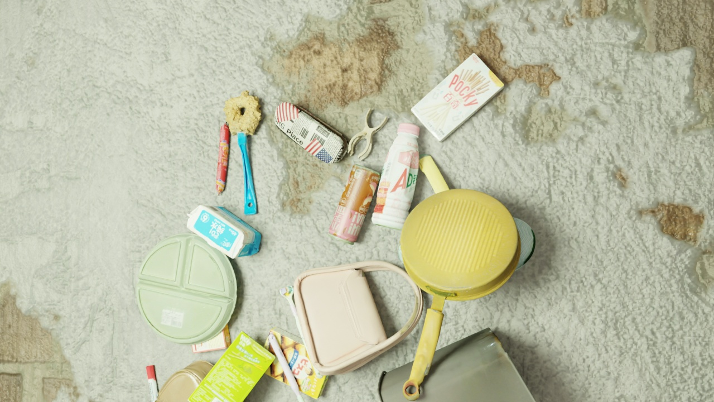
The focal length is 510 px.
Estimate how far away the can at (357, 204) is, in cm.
98.2
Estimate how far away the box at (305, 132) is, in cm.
100.0
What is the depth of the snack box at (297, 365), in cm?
101.0
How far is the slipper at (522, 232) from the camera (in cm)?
91.9
